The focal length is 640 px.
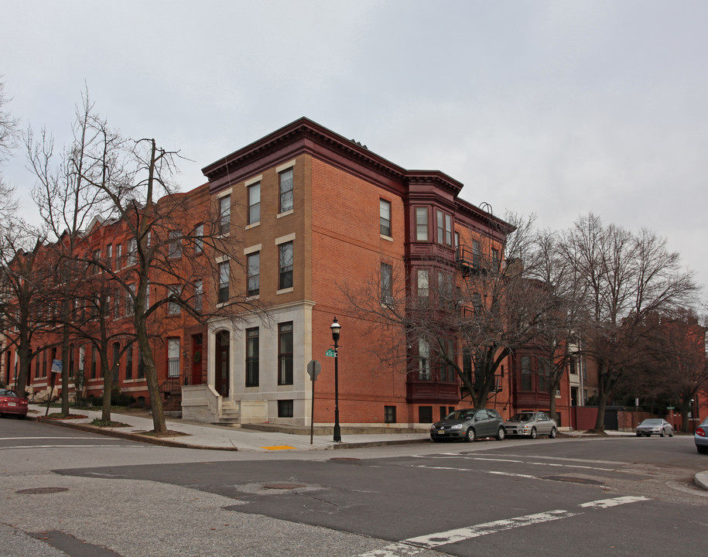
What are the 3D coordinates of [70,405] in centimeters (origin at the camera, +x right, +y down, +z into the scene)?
(-1596, 715, 3584)

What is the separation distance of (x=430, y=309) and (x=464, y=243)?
389 inches

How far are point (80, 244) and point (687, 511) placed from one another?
86.2 ft

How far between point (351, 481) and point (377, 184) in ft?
72.1

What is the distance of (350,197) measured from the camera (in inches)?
1187

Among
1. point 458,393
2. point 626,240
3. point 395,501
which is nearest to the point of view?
point 395,501

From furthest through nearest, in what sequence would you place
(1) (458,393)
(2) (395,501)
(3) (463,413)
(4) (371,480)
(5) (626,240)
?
(5) (626,240) > (1) (458,393) > (3) (463,413) > (4) (371,480) > (2) (395,501)

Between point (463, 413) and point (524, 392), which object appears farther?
point (524, 392)

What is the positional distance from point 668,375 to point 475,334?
124 feet

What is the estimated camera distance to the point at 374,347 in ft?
97.8

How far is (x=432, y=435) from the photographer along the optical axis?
26.0m

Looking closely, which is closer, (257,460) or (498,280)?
(257,460)

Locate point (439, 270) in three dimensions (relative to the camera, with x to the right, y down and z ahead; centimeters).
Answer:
(427, -40, 3170)

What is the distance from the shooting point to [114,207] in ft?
74.9

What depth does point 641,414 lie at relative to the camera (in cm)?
6450

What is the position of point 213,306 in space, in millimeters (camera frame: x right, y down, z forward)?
(-6465, 1297, 29281)

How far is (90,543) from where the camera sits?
20.3 ft

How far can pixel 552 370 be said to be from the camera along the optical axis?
117 ft

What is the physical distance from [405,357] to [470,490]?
1712cm

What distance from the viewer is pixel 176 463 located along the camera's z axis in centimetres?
1373

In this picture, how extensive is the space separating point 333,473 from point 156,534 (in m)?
6.52

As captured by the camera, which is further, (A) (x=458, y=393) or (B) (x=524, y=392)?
(B) (x=524, y=392)

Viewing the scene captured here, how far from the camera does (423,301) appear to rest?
29453 millimetres
